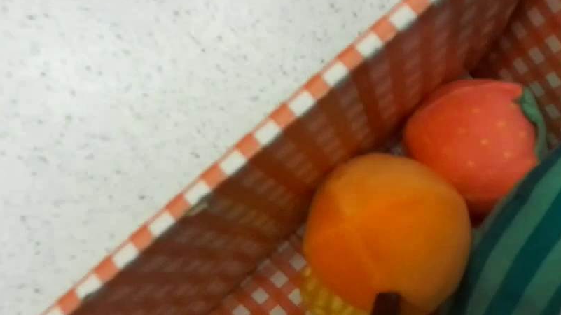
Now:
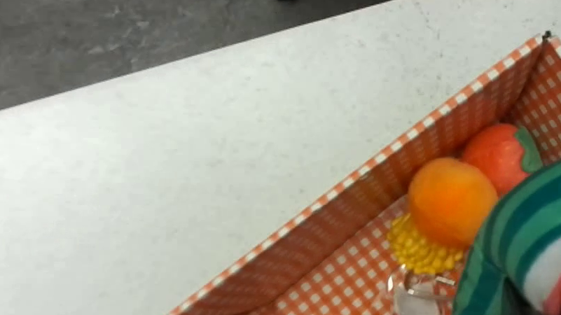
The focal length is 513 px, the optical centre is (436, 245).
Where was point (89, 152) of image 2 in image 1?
out of view
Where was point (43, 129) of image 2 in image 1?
out of view
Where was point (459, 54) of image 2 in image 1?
out of view
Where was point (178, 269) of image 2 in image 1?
out of view
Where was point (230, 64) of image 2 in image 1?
out of view
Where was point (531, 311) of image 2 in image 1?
on the gripper
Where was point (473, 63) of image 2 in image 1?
out of view
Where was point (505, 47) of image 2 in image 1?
out of view
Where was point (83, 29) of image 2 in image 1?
out of view
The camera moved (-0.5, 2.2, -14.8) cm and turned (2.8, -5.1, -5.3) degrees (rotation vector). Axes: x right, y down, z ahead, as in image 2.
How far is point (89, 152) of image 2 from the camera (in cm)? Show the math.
Same point in image 1: out of view, so can't triangulate
Depth by eye: about 34.2 cm
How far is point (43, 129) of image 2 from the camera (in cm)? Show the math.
Same point in image 1: out of view, so can't triangulate
Depth by eye: about 33.8 cm
